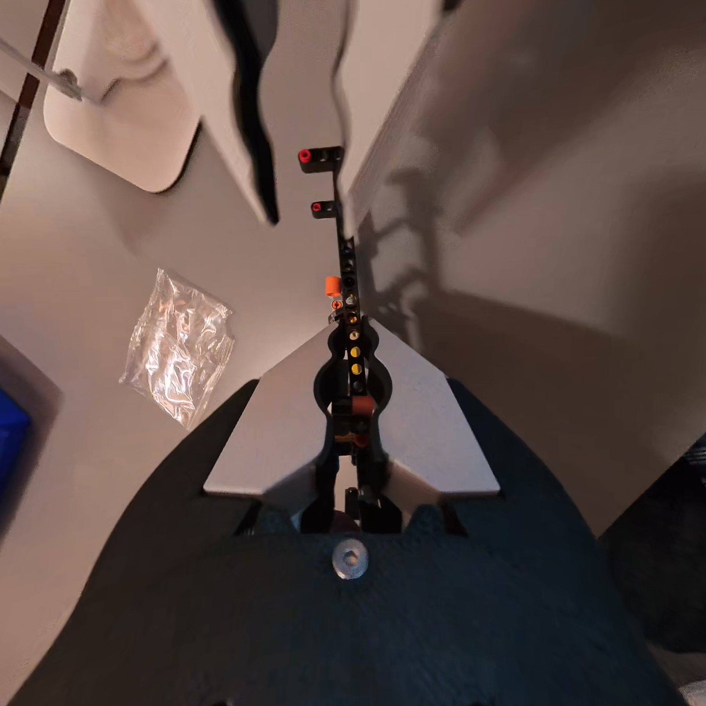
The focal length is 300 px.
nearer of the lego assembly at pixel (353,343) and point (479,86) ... The lego assembly at pixel (353,343)
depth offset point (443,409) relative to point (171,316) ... -17.0 cm
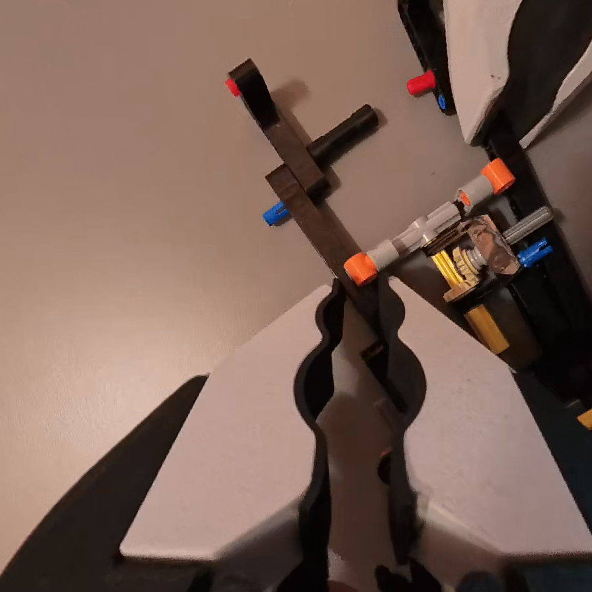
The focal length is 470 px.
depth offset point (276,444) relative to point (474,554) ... 2.0 cm
